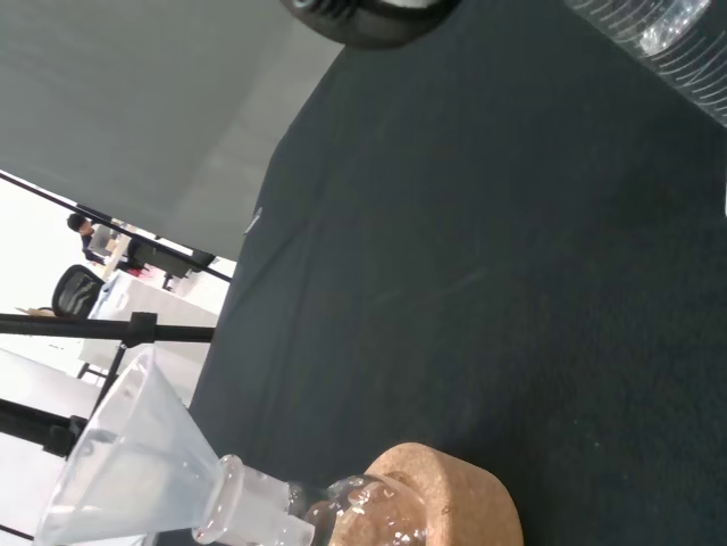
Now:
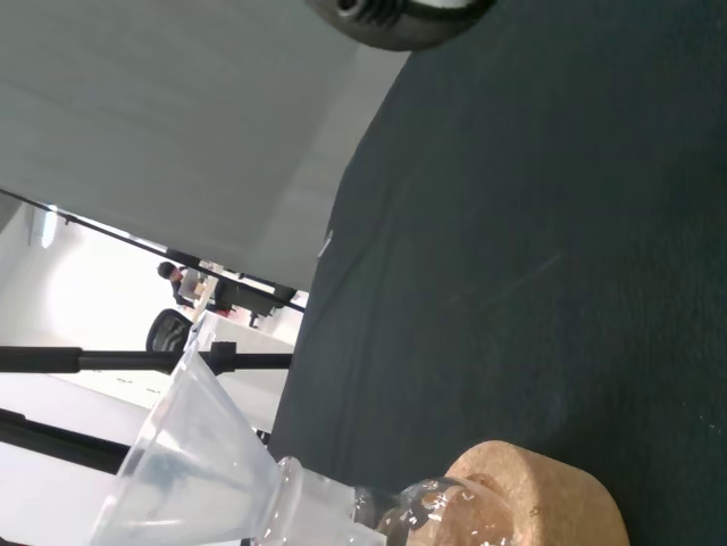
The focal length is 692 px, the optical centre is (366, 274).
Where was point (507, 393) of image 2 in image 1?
[425, 393]
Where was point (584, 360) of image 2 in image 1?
[495, 371]
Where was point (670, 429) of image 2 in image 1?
[563, 442]
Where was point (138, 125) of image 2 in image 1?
[57, 75]
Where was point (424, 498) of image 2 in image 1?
[350, 494]
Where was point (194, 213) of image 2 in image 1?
[113, 170]
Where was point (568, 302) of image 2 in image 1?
[485, 316]
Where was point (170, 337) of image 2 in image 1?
[78, 294]
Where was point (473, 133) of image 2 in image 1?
[407, 137]
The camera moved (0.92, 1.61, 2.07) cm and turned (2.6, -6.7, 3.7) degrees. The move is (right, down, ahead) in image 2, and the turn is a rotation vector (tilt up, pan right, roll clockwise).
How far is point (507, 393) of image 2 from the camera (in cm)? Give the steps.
Same point in image 1: (425, 393)
Lens distortion: small
Without the rotation = (425, 393) rotated by (-2.6, 6.7, -3.7) degrees = (517, 421)
Disparity in y = 421 − 393 = 28 px
Pixels from centre = 421 − 274 = 147 px
Depth = (focal length × move down − pixels from centre × move ahead) ÷ disparity = (692 × 1.61 − 147 × 2.07) ÷ 28 = (1114.12 − 304.29) ÷ 28 = 809.83 ÷ 28 = 28.9 cm
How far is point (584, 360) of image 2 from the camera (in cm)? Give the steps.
Same point in image 1: (495, 371)
Lens distortion: small
Without the rotation = (495, 371) rotated by (-2.6, 6.7, -3.7) degrees = (590, 395)
Disparity in y = 395 − 360 = 35 px
Pixels from centre = 395 − 274 = 121 px
Depth = (focal length × move down − pixels from centre × move ahead) ÷ disparity = (692 × 1.61 − 121 × 2.07) ÷ 35 = (1114.12 − 250.47) ÷ 35 = 863.65 ÷ 35 = 24.7 cm
